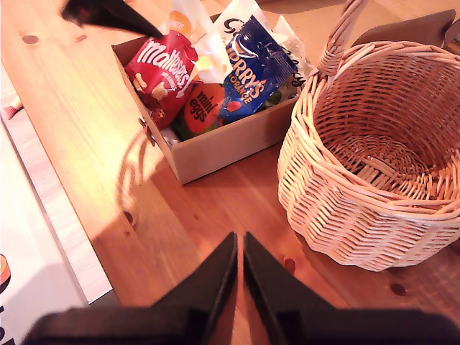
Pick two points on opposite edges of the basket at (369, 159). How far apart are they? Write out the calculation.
Actual size ≈ 22.0 cm
Opposite edges: (368, 44), (368, 269)
Size in pixels = 269 - 44 = 225 px
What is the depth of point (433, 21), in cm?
49.1
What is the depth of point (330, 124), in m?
0.385
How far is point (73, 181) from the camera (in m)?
0.378
